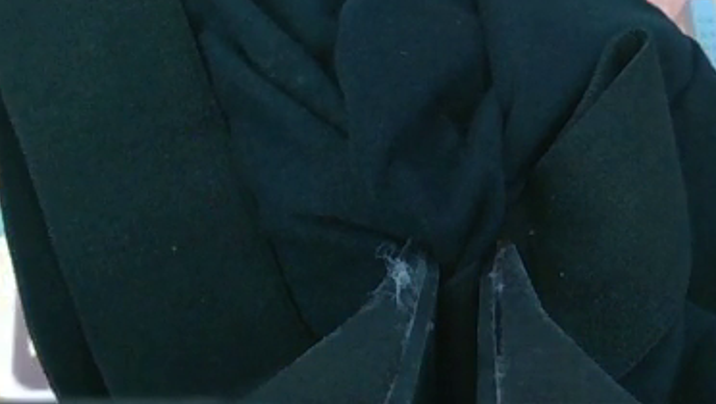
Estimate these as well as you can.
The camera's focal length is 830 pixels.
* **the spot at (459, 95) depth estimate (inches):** 5.7
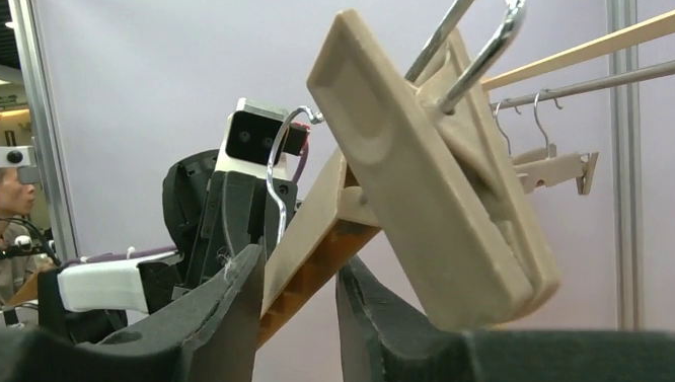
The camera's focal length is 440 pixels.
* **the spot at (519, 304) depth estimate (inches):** 2.4
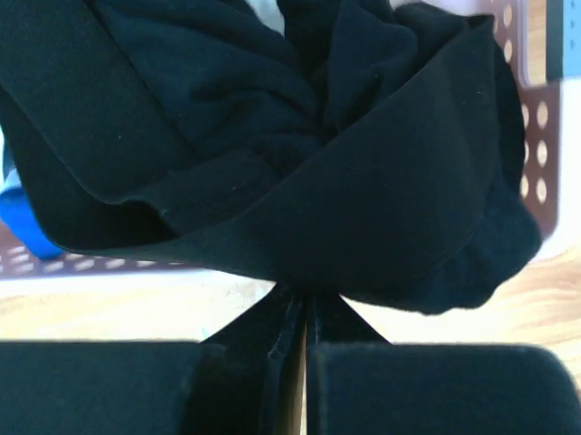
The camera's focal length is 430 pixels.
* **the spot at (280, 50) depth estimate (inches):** 7.4
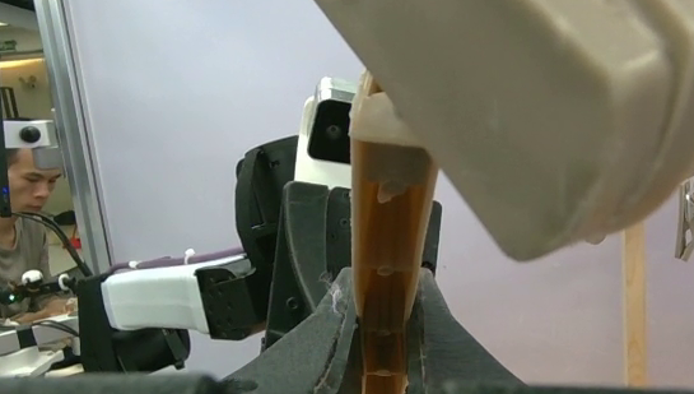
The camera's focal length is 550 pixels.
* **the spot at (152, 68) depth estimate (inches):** 31.6
